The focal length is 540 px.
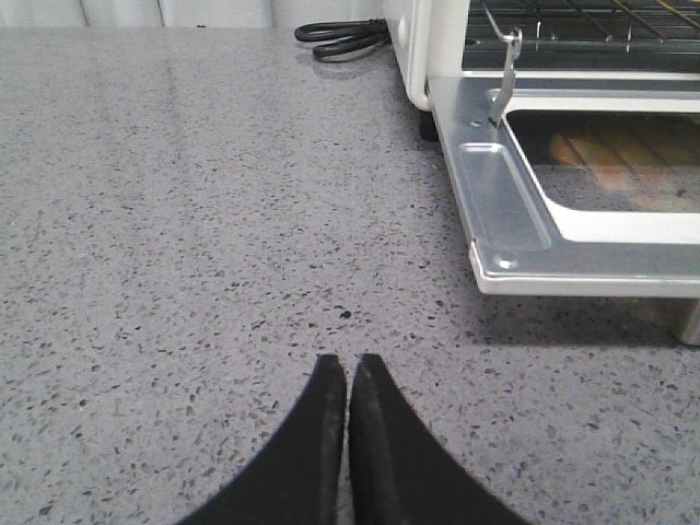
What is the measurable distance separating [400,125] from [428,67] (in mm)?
59

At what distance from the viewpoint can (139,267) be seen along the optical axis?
0.732ft

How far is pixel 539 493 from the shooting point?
5.63 inches

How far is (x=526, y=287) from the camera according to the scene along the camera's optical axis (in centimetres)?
16.9

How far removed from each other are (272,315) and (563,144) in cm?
21.4

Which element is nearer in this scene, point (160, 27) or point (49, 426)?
point (49, 426)

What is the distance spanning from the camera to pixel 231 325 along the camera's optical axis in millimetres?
194

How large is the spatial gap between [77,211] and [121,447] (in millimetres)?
143

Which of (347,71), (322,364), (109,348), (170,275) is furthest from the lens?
(347,71)

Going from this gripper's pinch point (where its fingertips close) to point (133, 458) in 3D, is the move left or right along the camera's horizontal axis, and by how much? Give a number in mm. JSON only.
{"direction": "left", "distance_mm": 60}

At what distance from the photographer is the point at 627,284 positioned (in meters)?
0.169

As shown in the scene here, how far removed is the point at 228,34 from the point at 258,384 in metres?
0.435

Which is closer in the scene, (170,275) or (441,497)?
(441,497)

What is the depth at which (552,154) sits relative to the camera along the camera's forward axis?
30.9 centimetres

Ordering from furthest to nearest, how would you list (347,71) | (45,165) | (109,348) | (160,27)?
(160,27) → (347,71) → (45,165) → (109,348)

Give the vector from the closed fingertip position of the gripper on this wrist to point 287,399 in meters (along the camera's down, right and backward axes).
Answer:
(0.016, -0.019, -0.051)

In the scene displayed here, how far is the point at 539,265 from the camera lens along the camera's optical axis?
17.3 cm

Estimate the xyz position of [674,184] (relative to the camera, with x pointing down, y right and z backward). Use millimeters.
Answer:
(-29, 166, -280)

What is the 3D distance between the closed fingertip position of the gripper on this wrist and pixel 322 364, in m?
0.015

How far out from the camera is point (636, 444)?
6.08 inches

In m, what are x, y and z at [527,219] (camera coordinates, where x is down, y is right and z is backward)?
(-0.008, 0.063, -0.194)

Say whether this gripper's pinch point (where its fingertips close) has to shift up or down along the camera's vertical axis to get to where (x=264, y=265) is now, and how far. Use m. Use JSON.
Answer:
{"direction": "up", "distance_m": 0.023}

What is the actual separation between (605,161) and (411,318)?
0.175 m

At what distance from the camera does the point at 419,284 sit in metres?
0.212

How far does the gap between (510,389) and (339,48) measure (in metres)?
0.362

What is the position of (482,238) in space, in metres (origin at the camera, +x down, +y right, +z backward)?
(-0.001, 0.045, -0.183)

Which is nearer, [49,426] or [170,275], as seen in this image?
[49,426]
